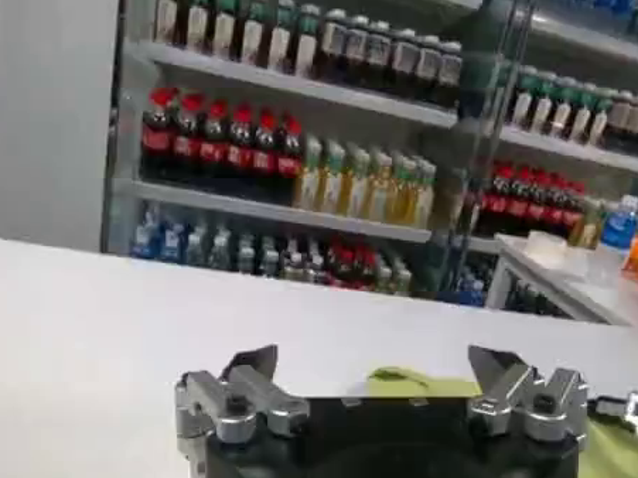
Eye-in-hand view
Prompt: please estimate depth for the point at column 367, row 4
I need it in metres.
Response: 1.50 m

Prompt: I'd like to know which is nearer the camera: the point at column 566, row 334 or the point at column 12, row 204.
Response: the point at column 566, row 334

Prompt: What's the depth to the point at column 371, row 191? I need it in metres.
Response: 1.40 m

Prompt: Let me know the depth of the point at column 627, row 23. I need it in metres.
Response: 1.44 m

